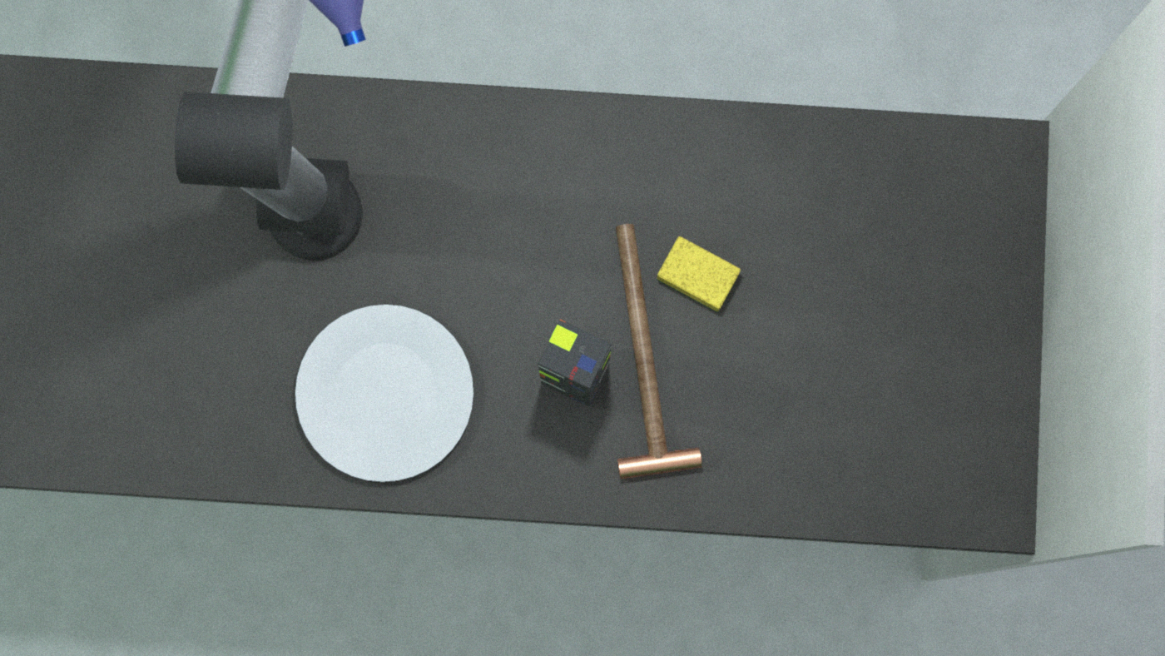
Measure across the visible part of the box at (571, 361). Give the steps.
Actual span ~ 8.1 cm
Opposite edges: (545, 348), (603, 376)
Span in pixels = sqrt((603 - 545)**2 + (376 - 348)**2) = 64 px
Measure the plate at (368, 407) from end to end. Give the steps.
Actual span ~ 23.7 cm
Opposite edges: (321, 455), (446, 330)
Span in pixels = sqrt((446 - 321)**2 + (455 - 330)**2) = 177 px
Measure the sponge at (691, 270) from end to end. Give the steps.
Actual span ~ 9.6 cm
Opposite edges: (666, 257), (729, 290)
Span in pixels = sqrt((729 - 666)**2 + (290 - 257)**2) = 71 px
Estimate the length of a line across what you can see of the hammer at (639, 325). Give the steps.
Actual span ~ 34.1 cm
Opposite edges: (625, 224), (661, 472)
Span in pixels = sqrt((661 - 625)**2 + (472 - 224)**2) = 251 px
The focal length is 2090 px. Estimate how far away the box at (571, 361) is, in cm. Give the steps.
Distance = focal length * actual span / span in pixels = 2090 * 8.1 / 64 = 264.5 cm
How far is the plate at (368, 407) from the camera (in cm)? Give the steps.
Distance = focal length * actual span / span in pixels = 2090 * 23.7 / 177 = 279.8 cm
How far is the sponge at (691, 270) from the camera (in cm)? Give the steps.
Distance = focal length * actual span / span in pixels = 2090 * 9.6 / 71 = 282.6 cm
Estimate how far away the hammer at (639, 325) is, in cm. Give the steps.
Distance = focal length * actual span / span in pixels = 2090 * 34.1 / 251 = 283.9 cm
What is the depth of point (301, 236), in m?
2.830
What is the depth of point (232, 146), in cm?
217.0
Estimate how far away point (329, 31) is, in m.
3.881
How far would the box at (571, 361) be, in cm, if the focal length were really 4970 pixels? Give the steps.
Distance = focal length * actual span / span in pixels = 4970 * 8.1 / 64 = 629.0 cm
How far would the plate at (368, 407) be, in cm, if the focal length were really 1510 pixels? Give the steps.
Distance = focal length * actual span / span in pixels = 1510 * 23.7 / 177 = 202.2 cm
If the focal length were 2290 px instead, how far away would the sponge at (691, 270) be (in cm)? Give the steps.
Distance = focal length * actual span / span in pixels = 2290 * 9.6 / 71 = 309.6 cm
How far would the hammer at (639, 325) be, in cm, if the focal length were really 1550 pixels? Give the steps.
Distance = focal length * actual span / span in pixels = 1550 * 34.1 / 251 = 210.6 cm
